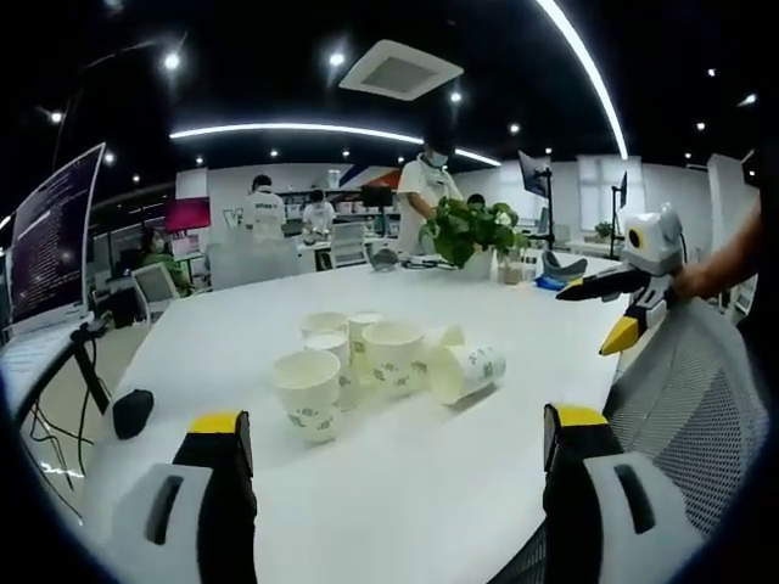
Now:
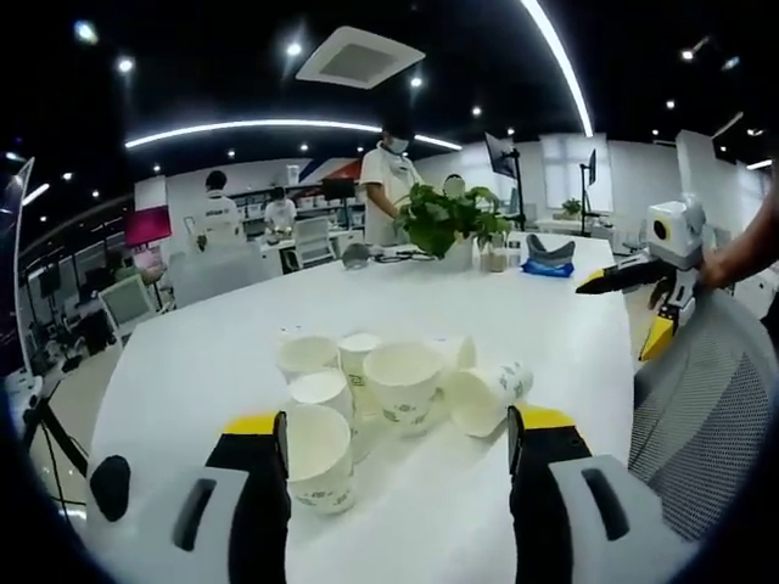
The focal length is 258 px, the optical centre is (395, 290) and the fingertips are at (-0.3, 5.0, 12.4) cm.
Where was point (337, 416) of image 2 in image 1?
[332, 356]
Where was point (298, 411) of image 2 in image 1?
[307, 353]
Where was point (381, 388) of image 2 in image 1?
[373, 348]
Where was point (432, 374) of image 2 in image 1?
[413, 339]
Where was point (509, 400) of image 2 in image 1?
[477, 376]
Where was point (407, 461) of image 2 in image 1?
[387, 414]
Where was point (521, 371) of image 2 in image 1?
[493, 355]
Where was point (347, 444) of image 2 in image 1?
[335, 374]
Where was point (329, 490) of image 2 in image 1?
[316, 410]
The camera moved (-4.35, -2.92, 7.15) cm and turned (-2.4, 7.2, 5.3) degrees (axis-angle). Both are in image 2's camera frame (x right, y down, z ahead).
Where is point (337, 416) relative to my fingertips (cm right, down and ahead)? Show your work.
Match in image 1: (332, 356)
Lens distortion: too large to triangulate
Depth ≈ 17.2 cm
Right of the camera ≈ -4.3 cm
Down from the camera ≈ 9.4 cm
Offset = (right, down, depth) - fingertips = (-4.3, 9.4, 17.2) - (-0.3, 5.0, 12.4) = (-4.0, 4.4, 4.8) cm
Between the fingers? no
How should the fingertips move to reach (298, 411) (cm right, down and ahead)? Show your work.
Match in image 1: (307, 353)
Lens distortion: too large to triangulate
Depth ≈ 17.7 cm
Right of the camera ≈ -7.6 cm
Down from the camera ≈ 9.6 cm
Offset = (right, down, depth) - fingertips = (-7.6, 9.6, 17.7) - (-0.3, 5.0, 12.4) = (-7.3, 4.6, 5.3) cm
Between the fingers? no
